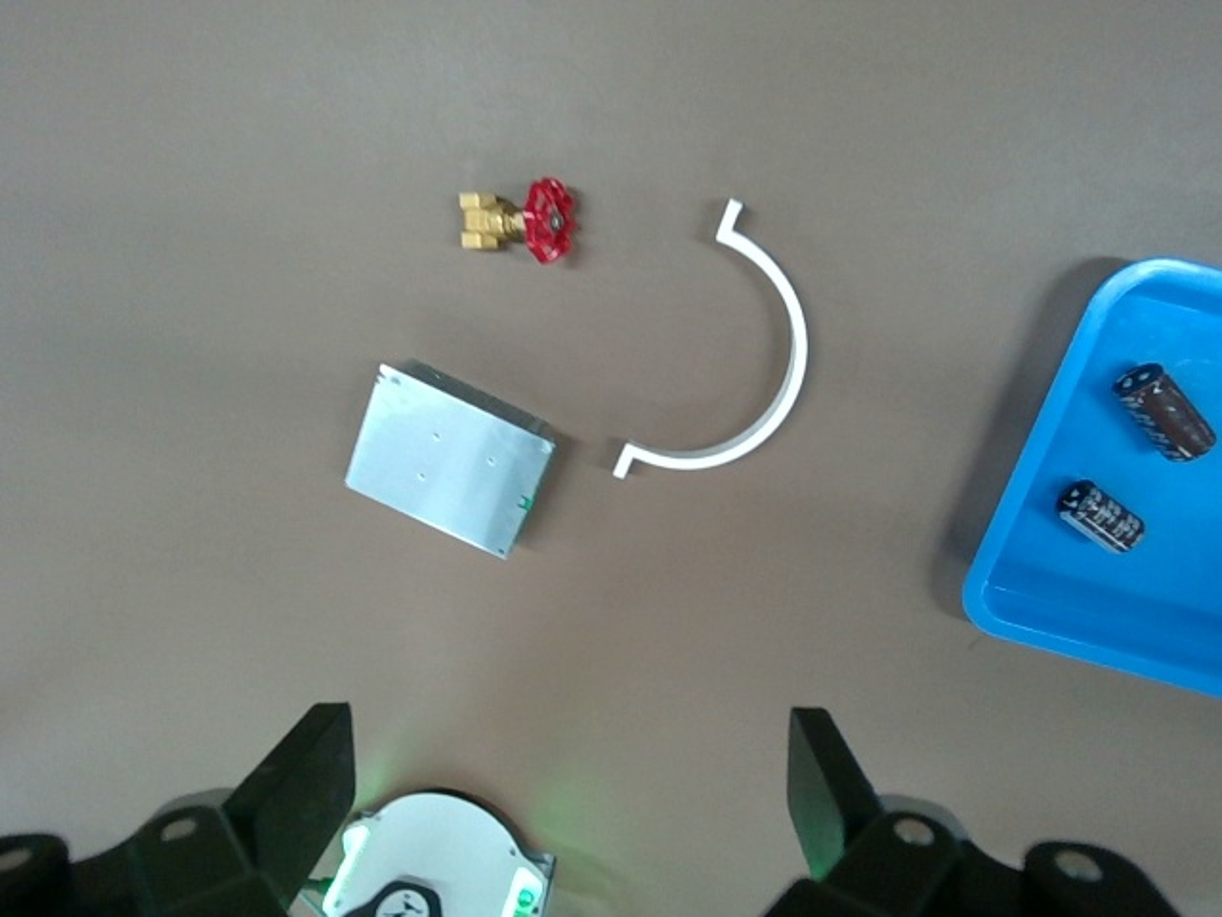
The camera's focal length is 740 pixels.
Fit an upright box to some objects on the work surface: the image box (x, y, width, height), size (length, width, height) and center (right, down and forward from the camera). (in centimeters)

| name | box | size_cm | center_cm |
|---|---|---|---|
| brass valve | [458, 178, 119, 86] | [7.5, 4.8, 4.8] | [-6.1, -15.5, 47.6] |

